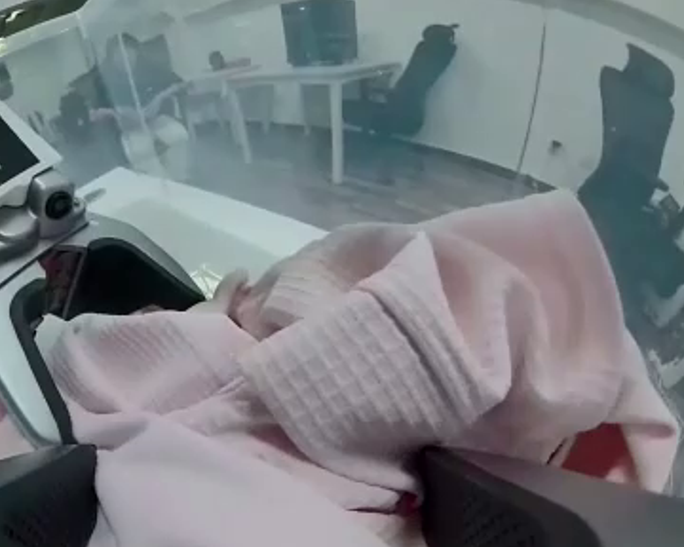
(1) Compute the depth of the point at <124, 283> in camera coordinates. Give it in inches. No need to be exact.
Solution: 6
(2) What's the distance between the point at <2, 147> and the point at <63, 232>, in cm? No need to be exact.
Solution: 6
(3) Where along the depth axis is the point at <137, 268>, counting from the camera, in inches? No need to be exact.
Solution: 6
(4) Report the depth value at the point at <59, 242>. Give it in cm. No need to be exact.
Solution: 10
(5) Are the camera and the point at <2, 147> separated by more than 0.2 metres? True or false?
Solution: false
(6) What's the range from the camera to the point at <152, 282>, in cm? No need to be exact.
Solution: 15
